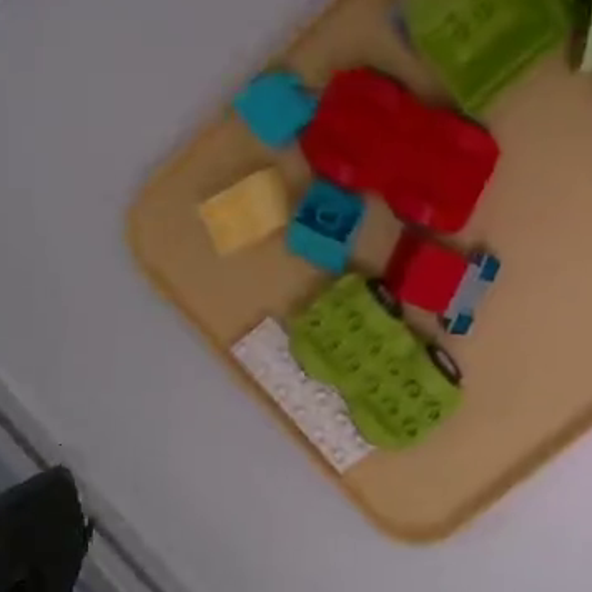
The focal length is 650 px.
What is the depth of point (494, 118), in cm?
34.7
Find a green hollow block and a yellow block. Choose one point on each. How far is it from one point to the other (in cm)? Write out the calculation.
Green hollow block: pixel (484, 19), depth ≈ 32.0 cm
Yellow block: pixel (243, 212), depth ≈ 35.2 cm
Difference across the image ≈ 15.7 cm
Depth difference = 35.2 - 32.0 = 3.2 cm
Straight-line distance = sqrt(difference across the image^2 + depth difference^2) = sqrt(15.7^2 + 3.2^2) = 16.0 cm
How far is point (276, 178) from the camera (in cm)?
35.5
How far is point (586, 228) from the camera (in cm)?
35.0
